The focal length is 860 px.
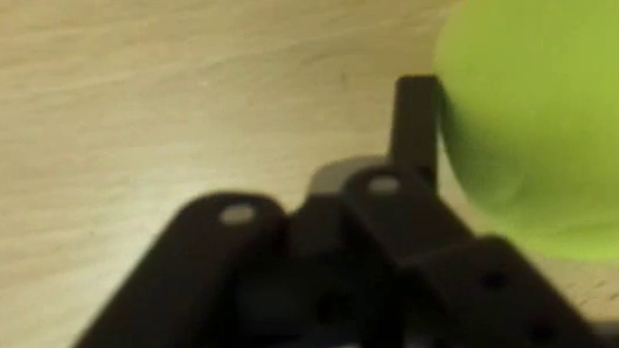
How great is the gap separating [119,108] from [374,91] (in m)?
0.056

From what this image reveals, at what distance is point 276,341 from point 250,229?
0.016m

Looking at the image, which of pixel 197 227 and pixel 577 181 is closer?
pixel 197 227

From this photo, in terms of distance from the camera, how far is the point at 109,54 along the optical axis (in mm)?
192

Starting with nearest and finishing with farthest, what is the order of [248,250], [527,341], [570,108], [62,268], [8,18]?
[527,341] → [248,250] → [570,108] → [8,18] → [62,268]

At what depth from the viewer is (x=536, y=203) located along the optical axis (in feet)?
0.483

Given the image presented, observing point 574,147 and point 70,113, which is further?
point 70,113

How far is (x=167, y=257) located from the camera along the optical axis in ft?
0.367

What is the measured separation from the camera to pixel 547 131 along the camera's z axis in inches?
5.57

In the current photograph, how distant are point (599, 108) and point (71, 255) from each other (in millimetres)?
136

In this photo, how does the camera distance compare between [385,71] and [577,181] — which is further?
[385,71]

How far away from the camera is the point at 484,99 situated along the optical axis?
148 millimetres

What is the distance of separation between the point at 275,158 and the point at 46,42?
0.181ft

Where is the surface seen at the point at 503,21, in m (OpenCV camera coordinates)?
(0.034, -0.027, 0.147)

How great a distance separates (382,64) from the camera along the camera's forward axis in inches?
7.83

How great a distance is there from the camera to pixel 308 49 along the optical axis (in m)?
0.195

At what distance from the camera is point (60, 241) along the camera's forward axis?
218mm

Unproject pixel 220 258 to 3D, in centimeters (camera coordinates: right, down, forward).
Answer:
(-1.0, 1.0, 11.1)

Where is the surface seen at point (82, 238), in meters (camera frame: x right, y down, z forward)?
(-0.052, 0.015, 0.218)

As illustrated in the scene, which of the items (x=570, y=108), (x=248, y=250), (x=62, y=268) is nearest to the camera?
(x=248, y=250)

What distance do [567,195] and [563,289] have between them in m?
0.107

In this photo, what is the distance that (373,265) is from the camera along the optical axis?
4.37 inches

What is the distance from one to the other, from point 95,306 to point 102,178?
1.50 inches
